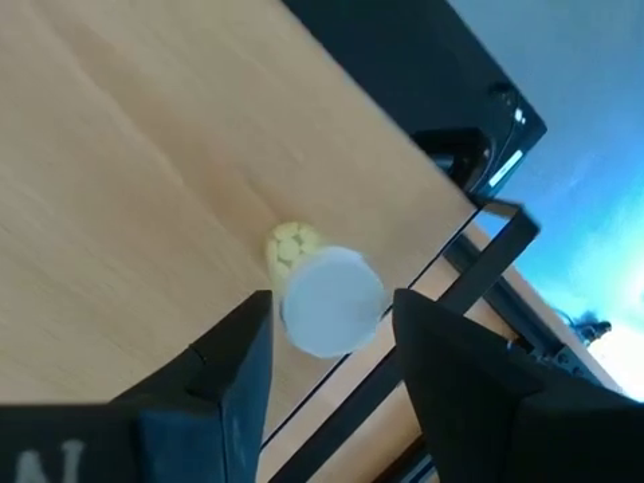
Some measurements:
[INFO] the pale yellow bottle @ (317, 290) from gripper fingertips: 0.5 in
